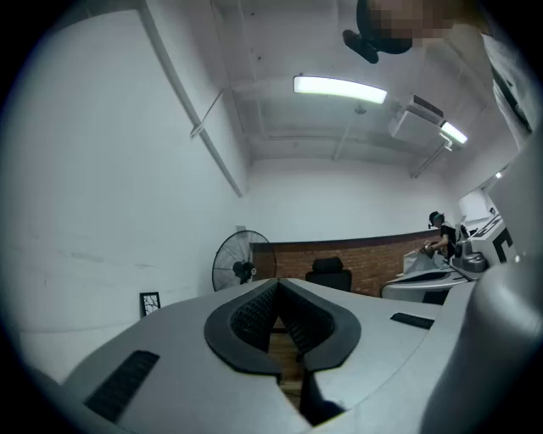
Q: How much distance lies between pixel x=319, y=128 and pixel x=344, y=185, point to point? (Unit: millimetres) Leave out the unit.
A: 1091
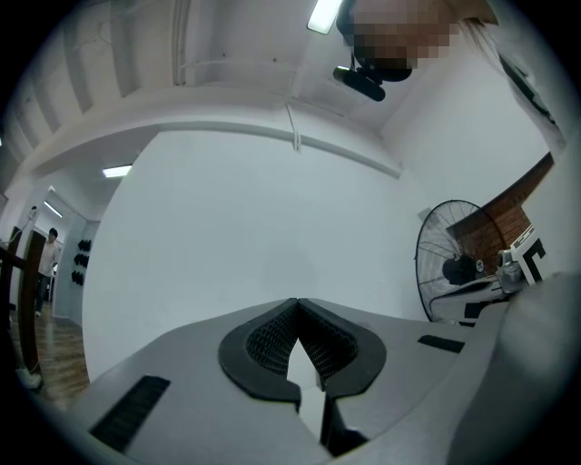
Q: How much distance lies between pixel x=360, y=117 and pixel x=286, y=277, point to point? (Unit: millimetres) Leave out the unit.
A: 2235
